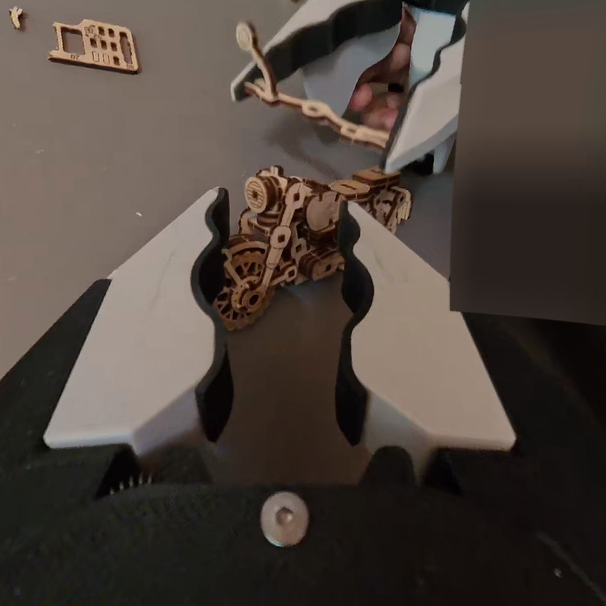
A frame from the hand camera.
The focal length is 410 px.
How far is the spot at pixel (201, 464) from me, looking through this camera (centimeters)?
6.2 centimeters.
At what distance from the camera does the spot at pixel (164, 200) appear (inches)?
About 6.9 inches.
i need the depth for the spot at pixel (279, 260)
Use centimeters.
I'd say 15.7 centimeters.
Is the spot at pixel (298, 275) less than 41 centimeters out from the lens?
yes
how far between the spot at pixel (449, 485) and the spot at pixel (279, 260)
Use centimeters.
Roughly 10.4 centimeters in a straight line.
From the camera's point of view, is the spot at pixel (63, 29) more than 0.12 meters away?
yes
